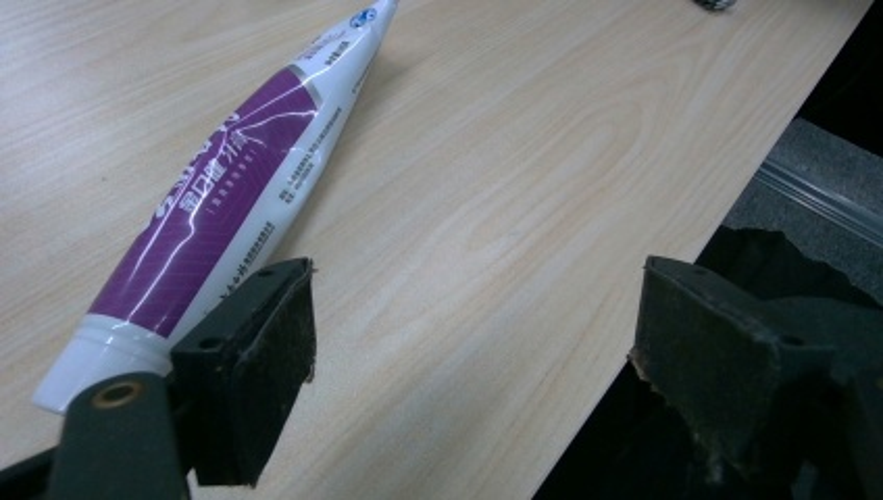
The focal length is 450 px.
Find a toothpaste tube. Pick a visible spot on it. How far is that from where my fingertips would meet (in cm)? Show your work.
Where the fingertips would meet: pixel (480, 280), depth ≈ 11.4 cm
Toothpaste tube: pixel (228, 209), depth ≈ 14.0 cm
Forward = object depth − fingertip depth = 14.0 − 11.4 = 2.6 cm
Right of the fingertips ≈ -7.6 cm
Down from the fingertips ≈ -2.0 cm
Straight-line distance = √(forward² + right² + down²) = √(2.6² + (-7.6)² + (-2.0)²) = 8.3 cm
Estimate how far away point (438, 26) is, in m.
0.246
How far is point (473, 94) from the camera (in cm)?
21.7
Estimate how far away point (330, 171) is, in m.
0.181
